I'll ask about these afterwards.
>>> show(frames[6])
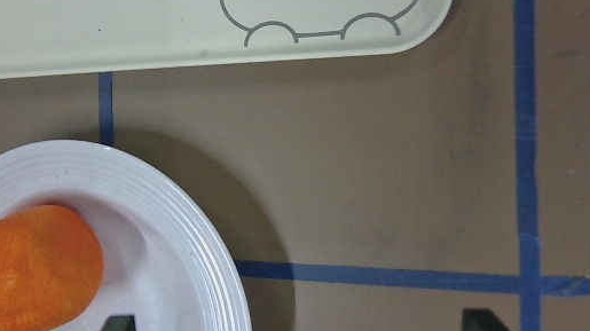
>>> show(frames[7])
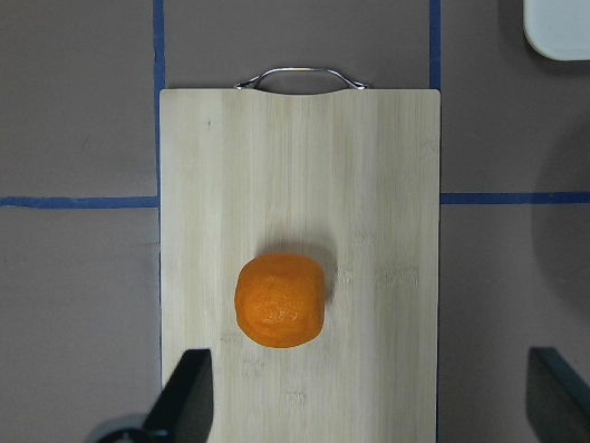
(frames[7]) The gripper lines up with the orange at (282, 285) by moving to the left.
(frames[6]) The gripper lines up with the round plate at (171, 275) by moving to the left.
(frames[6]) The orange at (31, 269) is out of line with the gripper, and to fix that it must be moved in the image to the right.
